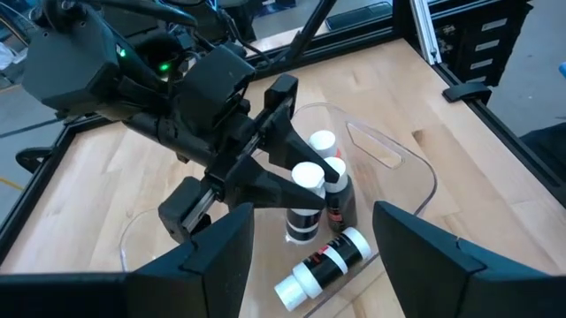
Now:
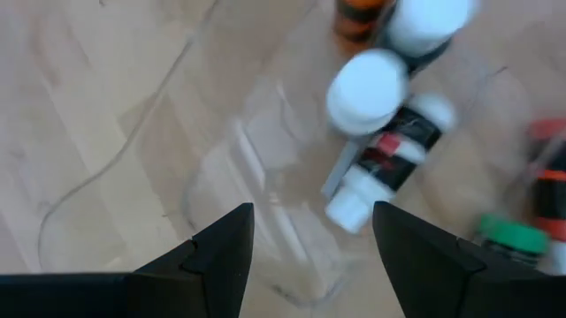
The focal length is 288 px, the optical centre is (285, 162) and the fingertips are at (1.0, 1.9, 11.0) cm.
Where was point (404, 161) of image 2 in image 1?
[333, 262]
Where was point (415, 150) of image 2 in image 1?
[338, 260]
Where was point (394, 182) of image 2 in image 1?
[323, 279]
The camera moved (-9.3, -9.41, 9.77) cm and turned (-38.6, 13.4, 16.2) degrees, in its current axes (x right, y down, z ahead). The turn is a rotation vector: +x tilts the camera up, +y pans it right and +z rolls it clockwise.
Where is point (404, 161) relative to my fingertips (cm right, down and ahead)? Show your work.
Match in image 1: (333, 262)
Lens distortion: small
Without the rotation = (333, 262) rotated by (38.6, -13.4, -16.2) degrees = (261, 54)
Disparity in x = 261 − 404 = -143 px
Pixels from centre = 261 − 285 = -24 px
Depth = (focal length × move right − pixels from centre × move ahead) ÷ disparity = (288 × (-9.3) − (-24) × 9.77) ÷ (-143) = (-2678.4 − (-234.48)) ÷ (-143) = -2443.92 ÷ (-143) = 17.1 cm
Right of the camera = (x − centre x) × depth ÷ focal length = (404 − 285) × 17.1 ÷ 288 = 7.1 cm
Down from the camera = (y − centre y) × depth ÷ focal length = (161 − 162) × 17.1 ÷ 288 = -0.1 cm
Offset = (right, down, depth) − fingertips = (7.1, -0.1, 17.1) − (1.0, 1.9, 11.0) = (6.1, -2.0, 6.1) cm
Between the fingers? no
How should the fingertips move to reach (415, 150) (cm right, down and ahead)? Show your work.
Match in image 1: (338, 260)
Lens distortion: small
Without the rotation = (338, 260) rotated by (38.6, -13.4, -16.2) degrees = (265, 51)
Disparity in x = 265 − 415 = -150 px
Pixels from centre = 265 − 285 = -20 px
Depth = (focal length × move right − pixels from centre × move ahead) ÷ disparity = (288 × (-9.3) − (-20) × 9.77) ÷ (-150) = (-2678.4 − (-195.4)) ÷ (-150) = -2483 ÷ (-150) = 16.6 cm
Right of the camera = (x − centre x) × depth ÷ focal length = (415 − 285) × 16.6 ÷ 288 = 7.5 cm
Down from the camera = (y − centre y) × depth ÷ focal length = (150 − 162) × 16.6 ÷ 288 = -0.7 cm
Offset = (right, down, depth) − fingertips = (7.5, -0.7, 16.6) − (1.0, 1.9, 11.0) = (6.5, -2.6, 5.6) cm
Between the fingers? no
